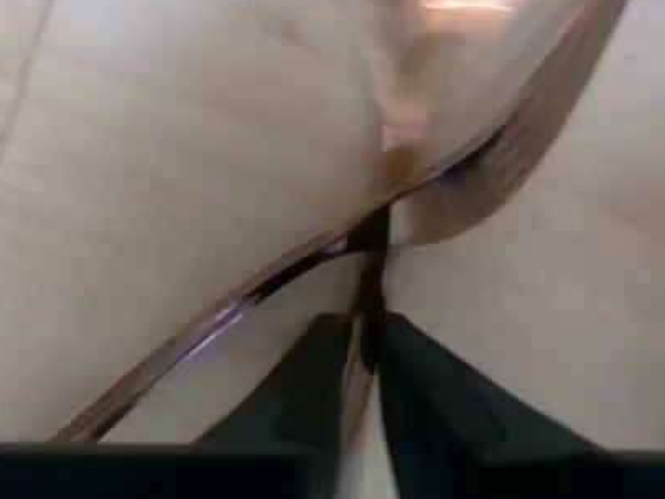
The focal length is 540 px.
1. In this picture, how far from the camera is the spot at 639,359? No need to be exact.
About 12cm.
2. Estimate the camera's range to the handle located at 168,349. No need to be exact.
About 10cm.
3. Give the depth of the spot at 101,28 relative to the camera. No need to be exact.
About 8cm.
4. If you measured straight from the handle located at 168,349 to the spot at 216,368 with a ruler, what would you get? No need to be exact.
About 1cm.
5. At what distance from the camera does the spot at 216,368 appear? No need to be exact.
About 10cm.
